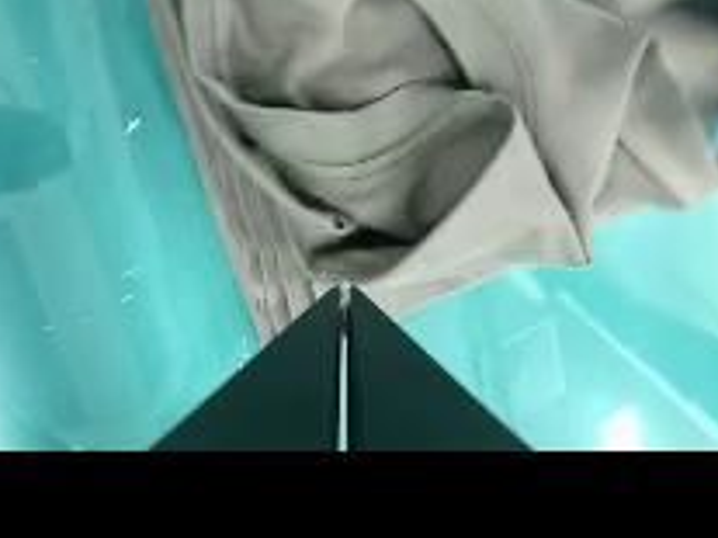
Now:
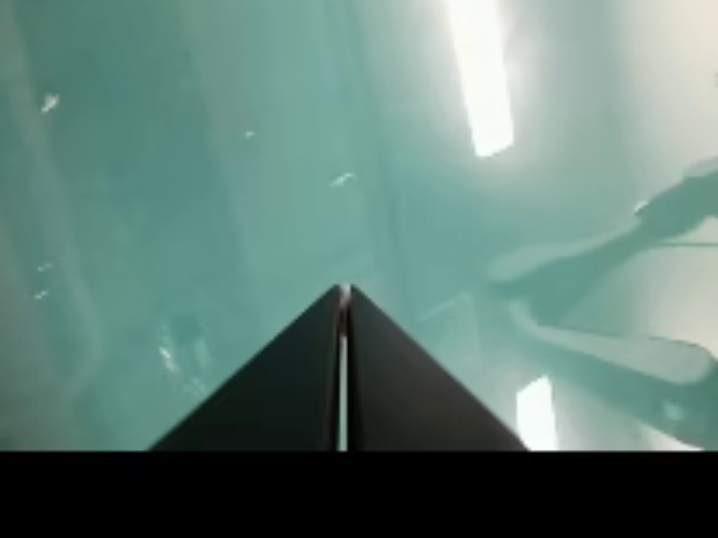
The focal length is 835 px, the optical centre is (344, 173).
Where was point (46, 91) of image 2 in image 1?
[129, 113]
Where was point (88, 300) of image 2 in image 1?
[165, 304]
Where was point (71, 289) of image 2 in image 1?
[150, 294]
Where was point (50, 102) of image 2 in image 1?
[132, 123]
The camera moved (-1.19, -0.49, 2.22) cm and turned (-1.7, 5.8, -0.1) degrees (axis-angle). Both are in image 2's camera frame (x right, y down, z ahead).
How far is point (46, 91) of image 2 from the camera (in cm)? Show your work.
Match in image 1: (129, 113)
Lens distortion: small
Corrected for the turn = (129, 113) rotated by (1.7, -5.8, 0.1) degrees = (36, 85)
Disparity in x = 36 - 46 = -10 px
Pixels from centre = 36 - 344 = -308 px
Depth = (focal length * move right - pixels from centre * move ahead) / disparity = (835 * (-1.19) - (-308) * 2.22) / (-10) = (-993.65 - (-683.76)) / (-10) = -309.89 / (-10) = 31.0 cm
